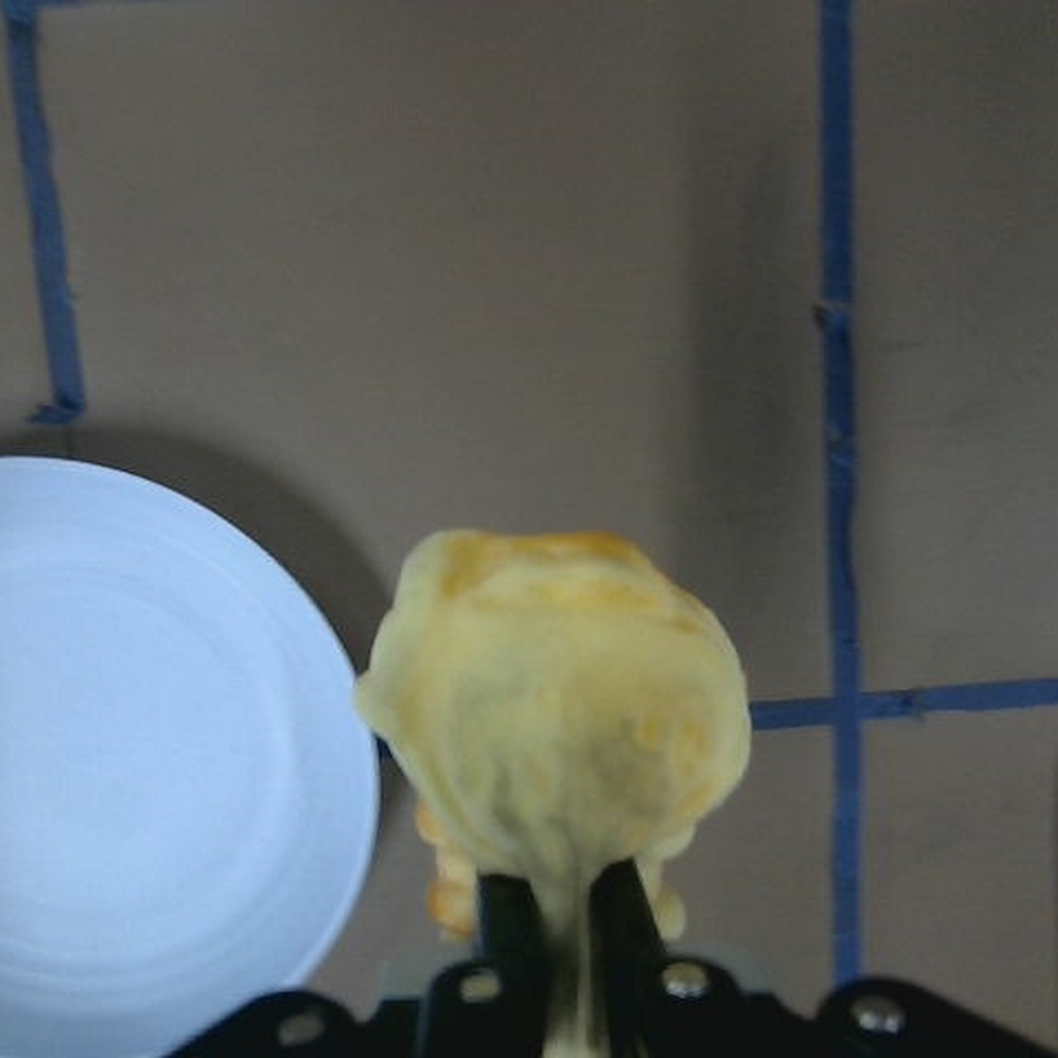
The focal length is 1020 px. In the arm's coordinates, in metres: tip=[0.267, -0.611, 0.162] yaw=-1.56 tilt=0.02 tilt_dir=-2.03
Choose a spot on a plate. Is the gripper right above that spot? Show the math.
Plate: pixel (71, 776)
Where the gripper would land: (504, 656)
Gap right in the image: about -0.140 m
Gap up in the image: about -0.036 m
Image right, in the arm's axes = (cos(yaw), sin(yaw)) = (cos(-1.56), sin(-1.56)) = (0.011, -1.000)
Image up, in the arm's axes = (-sin(yaw), cos(yaw)) = (1.000, 0.011)
Move = gap right * image right + gap up * image up = -0.140 * (0.011, -1.000) + (-0.036) * (1.000, 0.011) = (-0.038, 0.140) m
Goal = tip + move = (0.267, -0.611) + (-0.038, 0.140) = (0.229, -0.471) m
Distance to move = sqrt((-0.038)^2 + 0.140^2) = 0.145 m
Lined up (within 0.02 m)? 0.145 >= 0.02, so no
